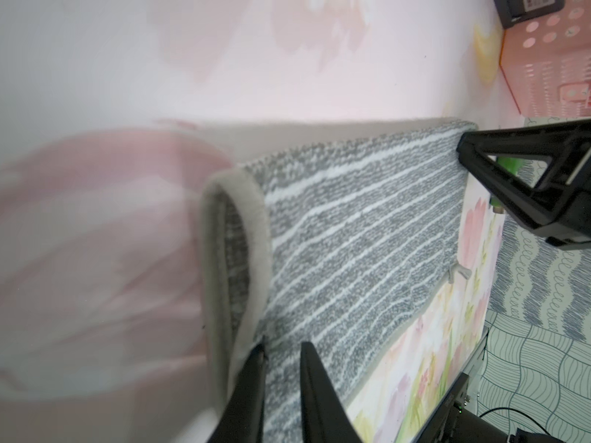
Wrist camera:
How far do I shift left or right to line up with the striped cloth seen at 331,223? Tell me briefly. Something like 0.020 m to the right.
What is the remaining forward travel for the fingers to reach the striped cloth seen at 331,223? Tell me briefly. 0.030 m along the approach axis.
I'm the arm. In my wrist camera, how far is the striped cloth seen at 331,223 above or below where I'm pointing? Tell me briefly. A correction of 0.038 m up.
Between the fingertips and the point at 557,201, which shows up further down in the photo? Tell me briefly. In the photo, the fingertips appear further down.
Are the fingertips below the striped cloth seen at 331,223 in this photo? Yes.
